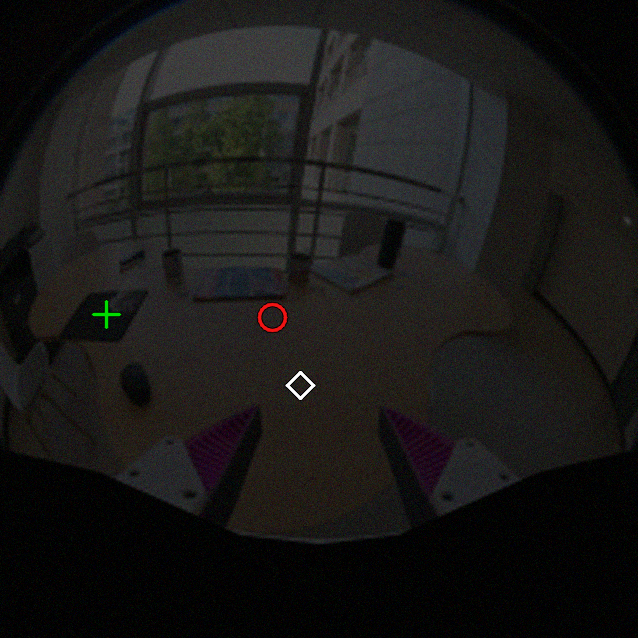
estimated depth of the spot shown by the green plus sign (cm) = 52.3
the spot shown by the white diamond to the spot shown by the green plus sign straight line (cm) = 60.4
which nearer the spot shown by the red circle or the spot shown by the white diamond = spot shown by the white diamond
